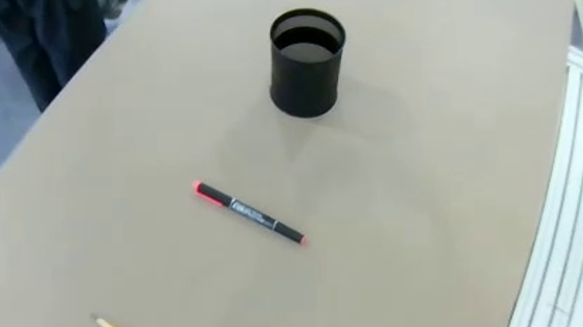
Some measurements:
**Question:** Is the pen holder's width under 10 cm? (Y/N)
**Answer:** Y

